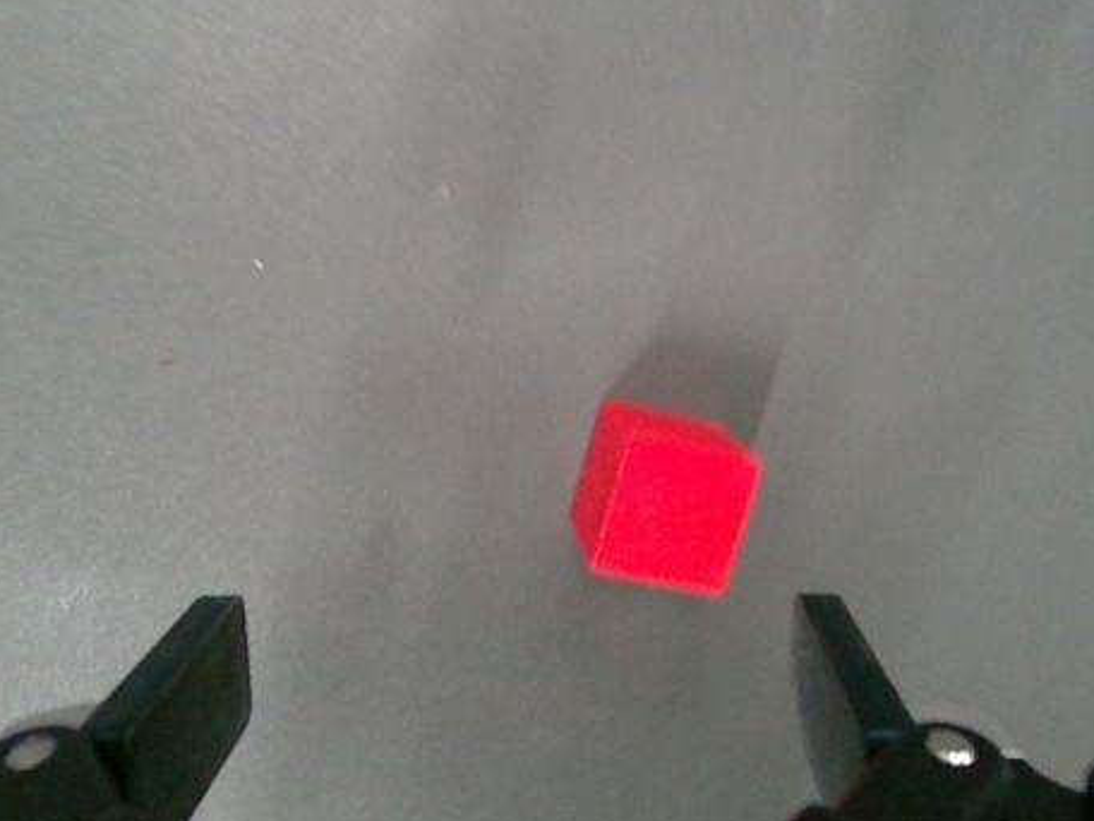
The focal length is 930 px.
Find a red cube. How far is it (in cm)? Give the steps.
Location: (665, 483)
Edges: (581, 477), (745, 523)
Size in the image = sqrt((745 - 581)^2 + (523 - 477)^2) = 170 px
Real size: about 4.1 cm
Distance from the camera = focal length * real size / size in the image = 930 * 4.1 / 170 = 22.4 cm
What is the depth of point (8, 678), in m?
0.224
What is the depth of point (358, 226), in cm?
22.5
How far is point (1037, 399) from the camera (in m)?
0.262
